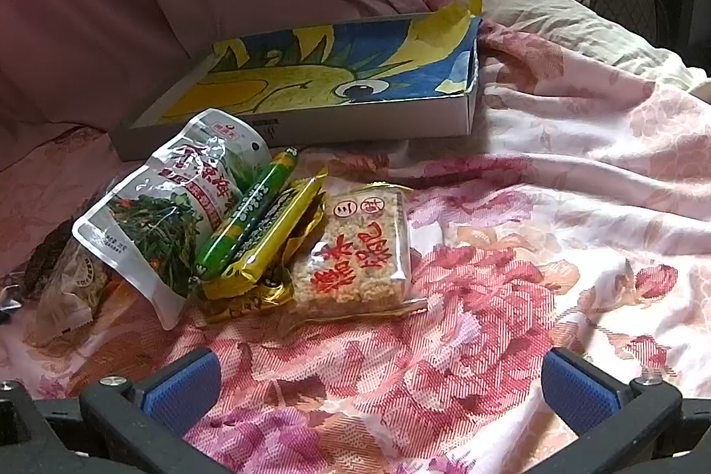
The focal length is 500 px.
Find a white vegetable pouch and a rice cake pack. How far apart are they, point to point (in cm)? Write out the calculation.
White vegetable pouch: pixel (175, 206), depth ≈ 28.1 cm
Rice cake pack: pixel (354, 259), depth ≈ 29.9 cm
Offset across the image ≈ 11.3 cm
Depth offset = 29.9 − 28.1 = 1.8 cm
Distance = √(offset across the image² + depth offset²) = √(11.3² + 1.8²) = 11.4 cm
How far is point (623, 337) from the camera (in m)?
0.25
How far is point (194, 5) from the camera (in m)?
0.58
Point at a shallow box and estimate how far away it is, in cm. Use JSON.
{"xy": [375, 119], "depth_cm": 38.1}
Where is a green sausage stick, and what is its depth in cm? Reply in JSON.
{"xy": [241, 212], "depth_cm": 30.8}
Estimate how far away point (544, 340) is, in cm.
24.8
